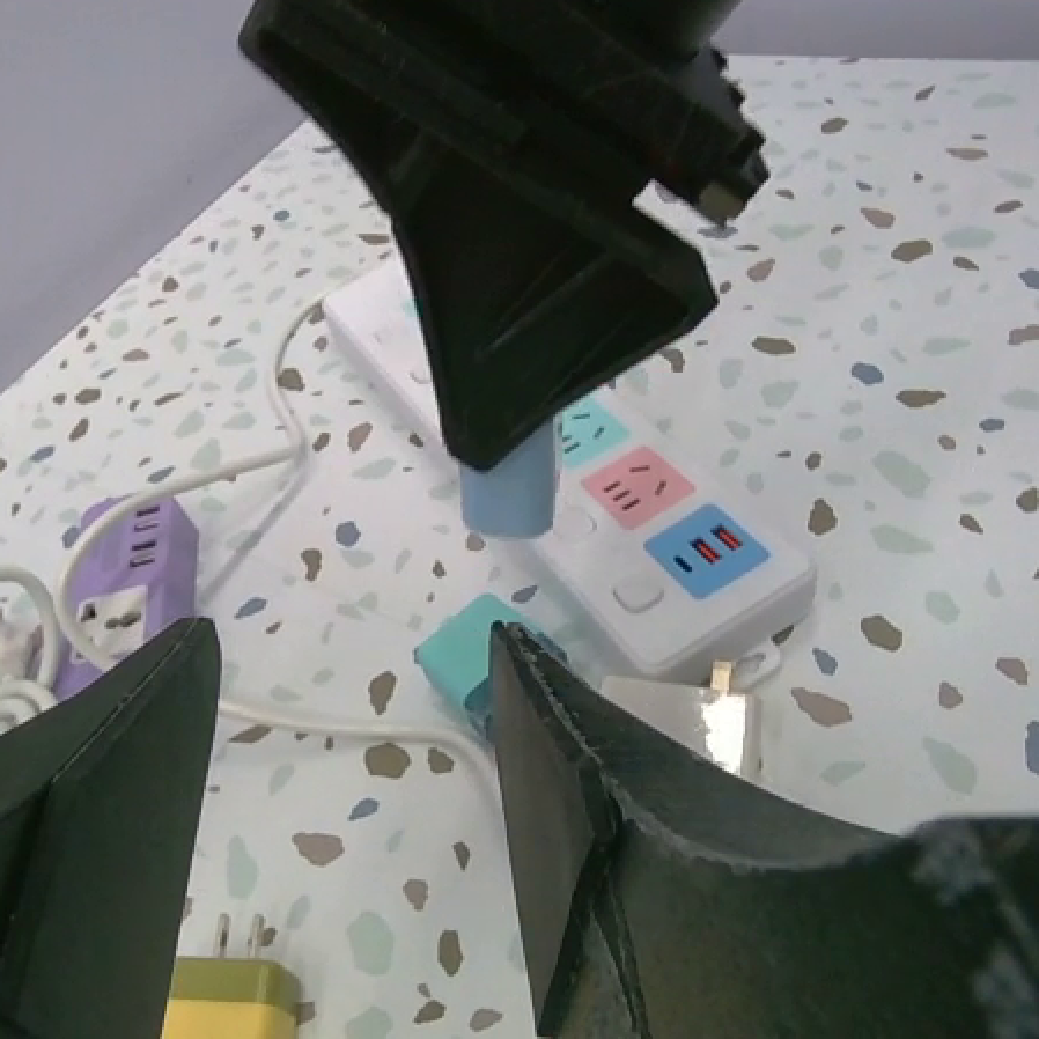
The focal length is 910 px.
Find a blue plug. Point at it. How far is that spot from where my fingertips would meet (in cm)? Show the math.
Where the fingertips would meet: pixel (351, 640), depth ≈ 14.8 cm
Blue plug: pixel (507, 496), depth ≈ 25.0 cm
Ahead = object depth − fingertip depth = 25.0 − 14.8 = 10.2 cm
Right of the fingertips ≈ 3.8 cm
Down from the fingertips ≈ -2.3 cm
Distance = √(ahead² + right² + down²) = √(10.2² + 3.8² + (-2.3)²) = 11.1 cm
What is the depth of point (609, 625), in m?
0.330
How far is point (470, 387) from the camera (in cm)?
21.2
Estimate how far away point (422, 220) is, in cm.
17.8
